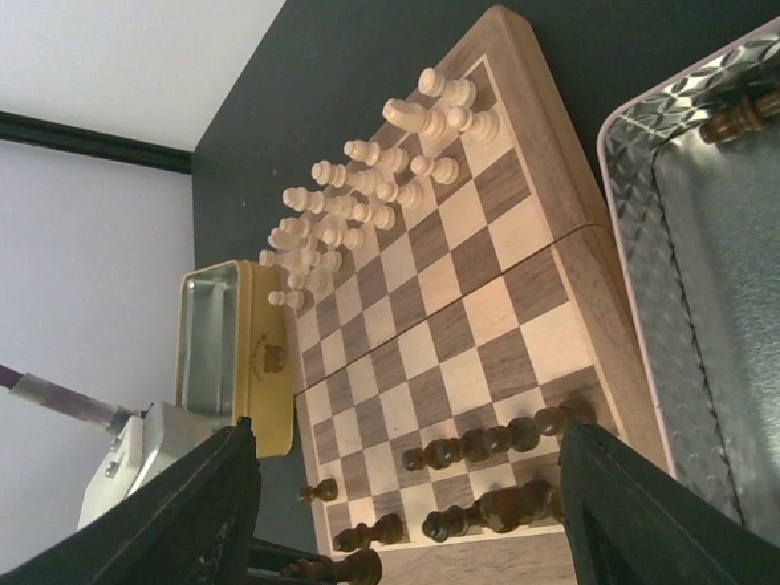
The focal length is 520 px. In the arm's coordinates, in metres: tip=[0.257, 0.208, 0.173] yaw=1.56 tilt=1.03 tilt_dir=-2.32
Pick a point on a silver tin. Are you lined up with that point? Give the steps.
Silver tin: at (718, 285)
Where the gripper would land, going straight down: (741, 402)
Gap right in the image ≈ -0.003 m
Gap up in the image ≈ 0.045 m
Image right, in the arm's axes = (cos(yaw), sin(yaw)) = (cos(1.56), sin(1.56)) = (0.011, 1.000)
Image up, in the arm's axes = (-sin(yaw), cos(yaw)) = (-1.000, 0.011)
Move = gap right × image right + gap up × image up = -0.003 × (0.011, 1.000) + 0.045 × (-1.000, 0.011) = (-0.045, -0.003) m
New position = tip + move = (0.257, 0.208) + (-0.045, -0.003) = (0.212, 0.205) m
Length of the move = √((-0.045)² + (-0.003)²) = 0.045 m
Lined up (within 0.02 m)? 0.045 ≥ 0.02, so no
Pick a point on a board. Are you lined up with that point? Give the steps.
Board: at (559, 153)
Where the gripper would land, going straight down: (741, 402)
Gap right in the image ≈ -0.057 m
Gap up in the image ≈ 0.112 m
Image right, in the arm's axes = (cos(yaw), sin(yaw)) = (cos(1.56), sin(1.56)) = (0.011, 1.000)
Image up, in the arm's axes = (-sin(yaw), cos(yaw)) = (-1.000, 0.011)
Move = gap right × image right + gap up × image up = -0.057 × (0.011, 1.000) + 0.112 × (-1.000, 0.011) = (-0.113, -0.056) m
New position = tip + move = (0.257, 0.208) + (-0.113, -0.056) = (0.144, 0.152) m
Length of the move = √((-0.113)² + (-0.056)²) = 0.126 m
Lined up (within 0.02 m)? 0.126 ≥ 0.02, so no
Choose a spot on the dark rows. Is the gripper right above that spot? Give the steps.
Dark rows: at (492, 445)
Where the gripper would land, going straight down: (741, 402)
Gap right in the image ≈ -0.084 m
Gap up in the image ≈ -0.021 m
Image right, in the arm's axes = (cos(yaw), sin(yaw)) = (cos(1.56), sin(1.56)) = (0.011, 1.000)
Image up, in the arm's axes = (-sin(yaw), cos(yaw)) = (-1.000, 0.011)
Move = gap right × image right + gap up × image up = -0.084 × (0.011, 1.000) + (-0.021) × (-1.000, 0.011) = (0.020, -0.084) m
New position = tip + move = (0.257, 0.208) + (0.020, -0.084) = (0.277, 0.124) m
Length of the move = √(0.020² + (-0.084)²) = 0.086 m
Lined up (within 0.02 m)? 0.086 ≥ 0.02, so no
